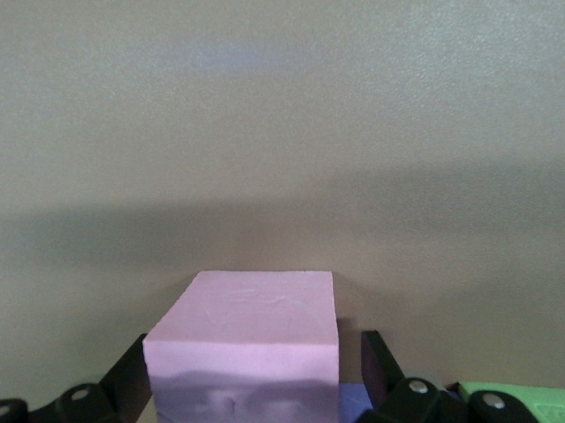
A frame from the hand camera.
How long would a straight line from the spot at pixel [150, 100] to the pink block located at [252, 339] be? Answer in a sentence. The straight-line distance between the spot at pixel [150, 100] and the pink block located at [252, 339] is 11 cm.
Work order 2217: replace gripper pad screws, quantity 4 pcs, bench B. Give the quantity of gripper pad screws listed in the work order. 4 pcs
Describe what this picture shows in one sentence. A pink block sits between two black gripper fingers in front of a plain greyish-beige surface, with bits of a blue object and a green object partly visible.
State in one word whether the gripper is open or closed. Open
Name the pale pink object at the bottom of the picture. A block
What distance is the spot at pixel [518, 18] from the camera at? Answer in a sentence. The z-distance from the camera to the spot at pixel [518, 18] is 13 cm.
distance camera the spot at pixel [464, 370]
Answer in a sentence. In camera coordinates, the spot at pixel [464, 370] has a depth of 17 cm.
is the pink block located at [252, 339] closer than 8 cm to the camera No.
